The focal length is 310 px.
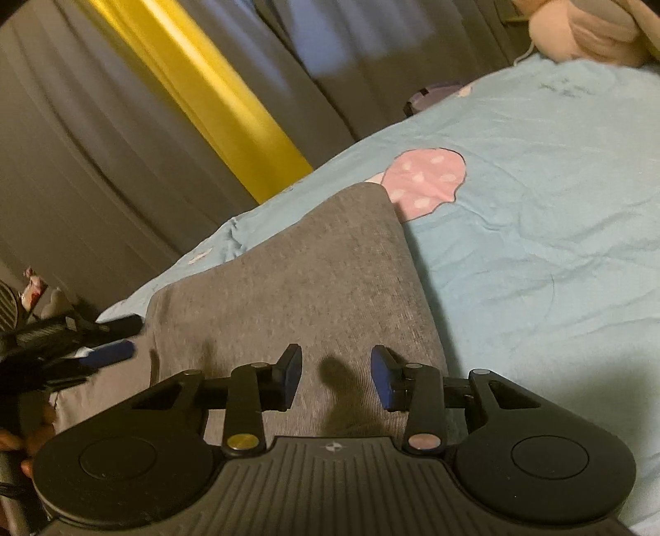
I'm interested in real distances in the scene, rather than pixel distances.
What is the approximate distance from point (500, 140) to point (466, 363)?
254 millimetres

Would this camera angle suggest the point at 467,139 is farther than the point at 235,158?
No

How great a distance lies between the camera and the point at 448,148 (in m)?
0.322

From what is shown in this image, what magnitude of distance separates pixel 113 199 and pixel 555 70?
149.2 cm

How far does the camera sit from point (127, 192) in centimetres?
103.2

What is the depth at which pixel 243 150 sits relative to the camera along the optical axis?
3.469 ft

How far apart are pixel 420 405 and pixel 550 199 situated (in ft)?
0.734

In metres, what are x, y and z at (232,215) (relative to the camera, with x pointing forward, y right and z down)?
(1.207, -0.429, -0.264)

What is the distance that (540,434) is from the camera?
51mm

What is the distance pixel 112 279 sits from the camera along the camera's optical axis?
1.264m

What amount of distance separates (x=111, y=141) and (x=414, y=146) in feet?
3.914

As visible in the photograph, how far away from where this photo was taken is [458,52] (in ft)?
2.929

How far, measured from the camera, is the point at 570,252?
16.7 centimetres

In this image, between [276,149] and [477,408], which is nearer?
[477,408]

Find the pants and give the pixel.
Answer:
[314,280]

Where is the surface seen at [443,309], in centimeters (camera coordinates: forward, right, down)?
(20.2, 7.4, 2.0)

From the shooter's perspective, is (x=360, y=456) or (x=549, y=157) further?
(x=549, y=157)

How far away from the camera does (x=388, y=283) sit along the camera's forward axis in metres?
0.192
